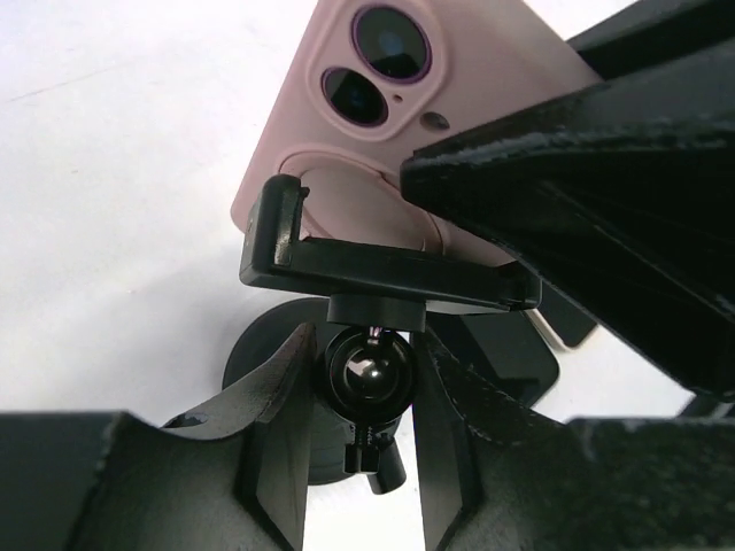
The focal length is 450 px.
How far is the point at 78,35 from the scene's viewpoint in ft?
0.95

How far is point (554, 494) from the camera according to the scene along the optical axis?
4.2cm

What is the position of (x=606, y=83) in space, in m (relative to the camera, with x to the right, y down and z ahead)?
(0.039, -0.033, 0.074)

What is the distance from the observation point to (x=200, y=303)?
0.28 m

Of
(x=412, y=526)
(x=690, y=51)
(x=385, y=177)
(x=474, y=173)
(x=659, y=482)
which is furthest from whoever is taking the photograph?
(x=412, y=526)

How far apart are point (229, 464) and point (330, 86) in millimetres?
85

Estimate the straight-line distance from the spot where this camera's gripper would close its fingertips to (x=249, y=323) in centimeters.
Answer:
15.3

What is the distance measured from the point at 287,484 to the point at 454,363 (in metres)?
0.05

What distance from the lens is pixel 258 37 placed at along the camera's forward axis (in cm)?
32.7

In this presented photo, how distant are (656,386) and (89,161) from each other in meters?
0.45

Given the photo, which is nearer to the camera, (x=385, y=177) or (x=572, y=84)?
(x=572, y=84)

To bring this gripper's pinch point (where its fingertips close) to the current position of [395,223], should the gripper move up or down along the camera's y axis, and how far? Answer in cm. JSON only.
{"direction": "up", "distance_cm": 3.6}

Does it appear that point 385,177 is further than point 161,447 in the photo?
Yes

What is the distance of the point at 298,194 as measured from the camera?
120mm

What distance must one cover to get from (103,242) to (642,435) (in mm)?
299

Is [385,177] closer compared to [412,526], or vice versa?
[385,177]

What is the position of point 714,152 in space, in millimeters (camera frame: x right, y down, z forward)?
(48, -18, 62)

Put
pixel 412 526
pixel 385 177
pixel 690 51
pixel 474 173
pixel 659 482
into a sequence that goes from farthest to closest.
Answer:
pixel 412 526
pixel 385 177
pixel 474 173
pixel 690 51
pixel 659 482

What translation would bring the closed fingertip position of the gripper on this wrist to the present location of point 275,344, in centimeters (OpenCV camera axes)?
(-5.7, 2.1, 12.8)

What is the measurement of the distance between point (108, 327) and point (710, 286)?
280mm

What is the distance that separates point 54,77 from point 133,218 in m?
0.10

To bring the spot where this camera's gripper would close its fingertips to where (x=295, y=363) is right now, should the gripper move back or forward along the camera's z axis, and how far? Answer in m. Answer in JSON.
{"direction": "back", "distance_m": 0.042}

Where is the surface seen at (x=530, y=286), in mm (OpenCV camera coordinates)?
(47, 1, 131)

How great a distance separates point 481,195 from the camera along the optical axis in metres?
0.10

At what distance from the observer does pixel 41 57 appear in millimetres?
280

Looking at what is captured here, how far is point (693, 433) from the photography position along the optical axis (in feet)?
0.11

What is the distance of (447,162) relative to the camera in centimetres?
9.9
